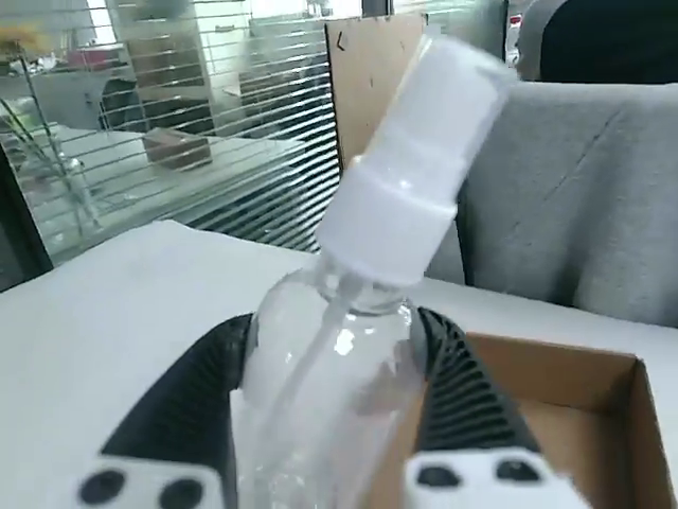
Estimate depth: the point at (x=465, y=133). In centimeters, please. 9.2 cm
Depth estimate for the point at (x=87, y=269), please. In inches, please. 24.3 in
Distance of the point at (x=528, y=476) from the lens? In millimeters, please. 75 mm
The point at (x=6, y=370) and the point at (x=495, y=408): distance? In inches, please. 19.7 in
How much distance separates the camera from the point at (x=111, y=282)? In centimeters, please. 57.7 cm
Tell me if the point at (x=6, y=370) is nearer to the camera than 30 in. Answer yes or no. yes
